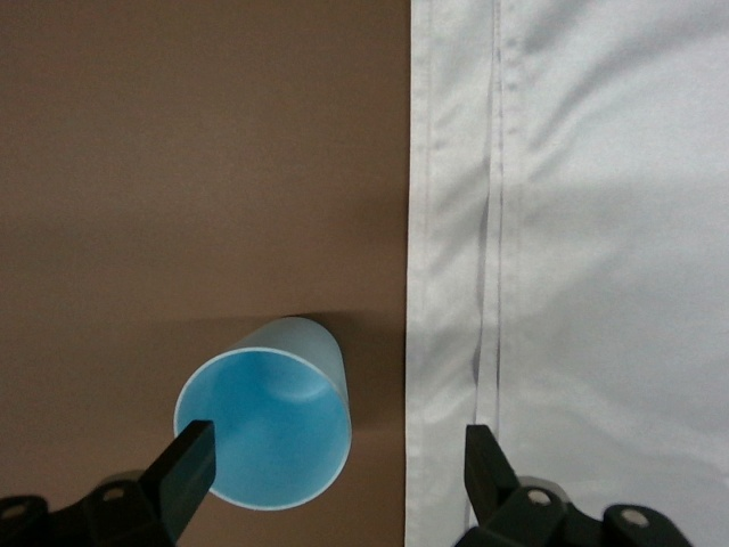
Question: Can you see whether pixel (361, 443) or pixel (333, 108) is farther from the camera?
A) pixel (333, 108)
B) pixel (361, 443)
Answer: B

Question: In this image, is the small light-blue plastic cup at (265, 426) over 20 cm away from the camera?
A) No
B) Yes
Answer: B

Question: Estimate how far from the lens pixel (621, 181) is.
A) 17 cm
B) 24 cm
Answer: B

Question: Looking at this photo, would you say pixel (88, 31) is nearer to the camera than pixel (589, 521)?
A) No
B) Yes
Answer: A

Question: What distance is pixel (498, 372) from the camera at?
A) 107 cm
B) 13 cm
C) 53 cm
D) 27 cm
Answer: D

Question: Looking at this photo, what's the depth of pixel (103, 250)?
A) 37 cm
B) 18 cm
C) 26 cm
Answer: C

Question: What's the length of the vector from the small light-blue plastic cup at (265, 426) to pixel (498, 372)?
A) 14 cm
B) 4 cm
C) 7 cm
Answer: A

